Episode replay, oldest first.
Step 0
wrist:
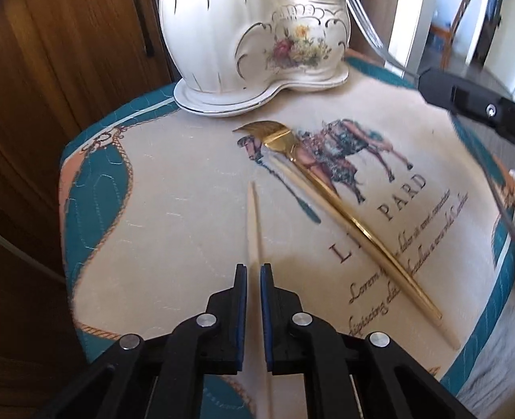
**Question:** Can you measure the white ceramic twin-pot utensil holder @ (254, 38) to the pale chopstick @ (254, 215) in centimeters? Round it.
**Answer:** ~13 cm

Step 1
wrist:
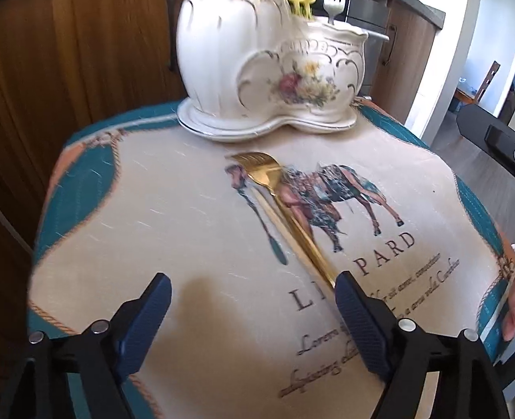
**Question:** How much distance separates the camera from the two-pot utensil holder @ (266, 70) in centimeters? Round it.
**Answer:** ~16 cm

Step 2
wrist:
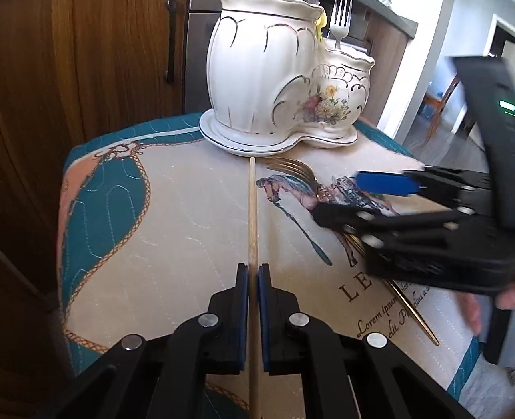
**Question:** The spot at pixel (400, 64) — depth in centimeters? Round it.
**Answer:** ~87 cm

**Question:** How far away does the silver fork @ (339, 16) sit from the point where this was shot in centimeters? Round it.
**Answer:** ~22 cm

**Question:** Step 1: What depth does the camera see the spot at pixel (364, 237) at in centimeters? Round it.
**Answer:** ~16 cm

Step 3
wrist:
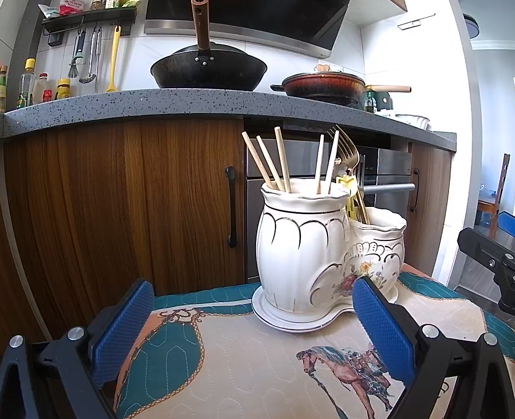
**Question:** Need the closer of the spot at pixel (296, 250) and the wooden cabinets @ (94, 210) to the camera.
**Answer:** the spot at pixel (296, 250)

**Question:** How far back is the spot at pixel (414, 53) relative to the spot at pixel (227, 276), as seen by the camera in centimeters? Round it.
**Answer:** ~41 cm

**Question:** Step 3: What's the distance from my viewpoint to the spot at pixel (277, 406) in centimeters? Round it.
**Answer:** ~15 cm

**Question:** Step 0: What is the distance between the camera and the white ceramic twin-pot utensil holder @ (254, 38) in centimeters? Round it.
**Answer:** ~14 cm

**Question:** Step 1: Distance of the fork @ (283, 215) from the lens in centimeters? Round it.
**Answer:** ~17 cm

